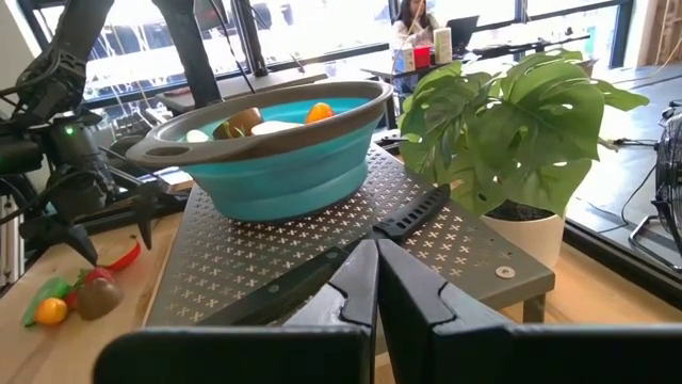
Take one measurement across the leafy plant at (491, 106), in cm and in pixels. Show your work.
Actual size ≈ 15.0 cm
Edges: (438, 69), (586, 174)
Size in pixels = √((586 - 438)² + (174 - 69)²) = 181 px
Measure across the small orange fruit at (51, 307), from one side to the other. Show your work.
Actual size ≈ 3.1 cm
Edges: (51, 298), (51, 324)
Size in pixels = 324 - 298 = 26 px
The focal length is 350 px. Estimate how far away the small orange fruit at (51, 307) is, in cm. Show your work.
Depth = focal length · actual size / size in pixels = 350 · 3.1 / 26 = 41.7 cm
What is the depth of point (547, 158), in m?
0.24
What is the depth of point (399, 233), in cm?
22.2
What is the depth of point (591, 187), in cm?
215.1
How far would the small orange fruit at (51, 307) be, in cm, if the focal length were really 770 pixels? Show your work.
Depth = focal length · actual size / size in pixels = 770 · 3.1 / 26 = 91.8 cm
